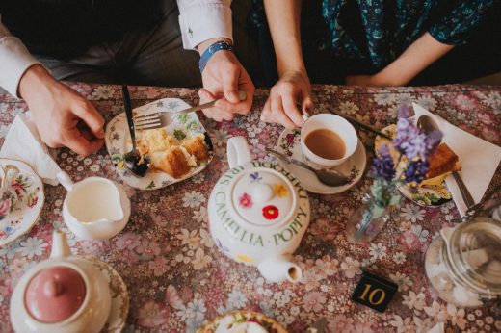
[request] Looking at this photo, what's the depth of the teapot lid at [263, 197]?
A) 100.2 centimetres B) 32.9 centimetres C) 18.9 centimetres D) 57.4 centimetres
[reply] D
[request] Looking at this photo, what's the depth of the pink teapot lid at [55, 294]?
A) 52.8 centimetres B) 79.2 centimetres
[reply] A
[request] Looking at this photo, what's the depth of the silver fork at [171, 115]?
A) 36.5 centimetres B) 160.7 centimetres C) 76.5 centimetres D) 17.4 centimetres
[reply] C
[request] Looking at this photo, what's the depth of the spot at [414, 240]?
A) 70.5 centimetres B) 145.4 centimetres
[reply] A
[request] Looking at this photo, what's the depth of the teaspoon at [320, 173]?
A) 40.9 centimetres B) 71.7 centimetres
[reply] B
[request] Looking at this photo, what's the depth of the white teapot at [258, 214]?
A) 57.6 centimetres B) 28.4 centimetres
[reply] A
[request] What distance separates the spot at [290, 65] from the camera?
A) 159.0 centimetres B) 89.5 centimetres C) 50.4 centimetres D) 28.4 centimetres
[reply] B
[request] If you measured straight from the silver fork at [171, 115] to the teaspoon at [320, 173] with a ruler, what would you get?
A) 26.6 centimetres B) 14.0 centimetres
[reply] A
